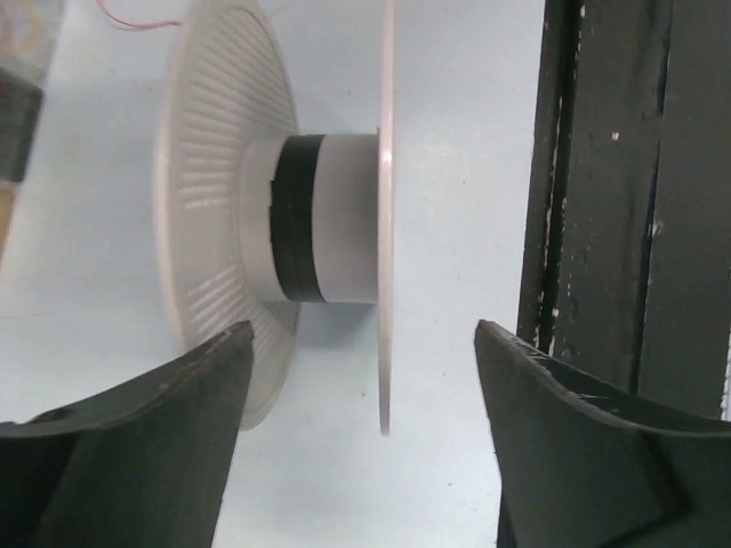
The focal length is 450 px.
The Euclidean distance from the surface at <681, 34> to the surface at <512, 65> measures 114 mm.
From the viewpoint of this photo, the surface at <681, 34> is 304 mm away.
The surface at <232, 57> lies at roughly 173 mm from the camera.
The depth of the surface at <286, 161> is 189 mm.
